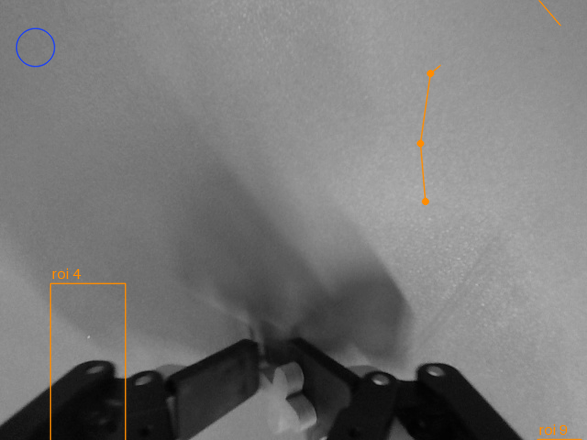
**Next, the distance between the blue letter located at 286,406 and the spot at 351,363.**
approx. 1.3 inches

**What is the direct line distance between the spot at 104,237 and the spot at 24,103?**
approx. 2.1 inches

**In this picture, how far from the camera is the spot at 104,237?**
approx. 5.4 inches

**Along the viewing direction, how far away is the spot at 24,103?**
approx. 5.0 inches

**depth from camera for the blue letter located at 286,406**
approx. 4.9 inches

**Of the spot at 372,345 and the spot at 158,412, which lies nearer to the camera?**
the spot at 158,412

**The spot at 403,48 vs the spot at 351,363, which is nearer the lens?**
the spot at 403,48

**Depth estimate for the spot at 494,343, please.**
approx. 5.4 inches

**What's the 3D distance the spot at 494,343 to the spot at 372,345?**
approx. 1.9 inches

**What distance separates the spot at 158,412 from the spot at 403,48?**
approx. 5.1 inches

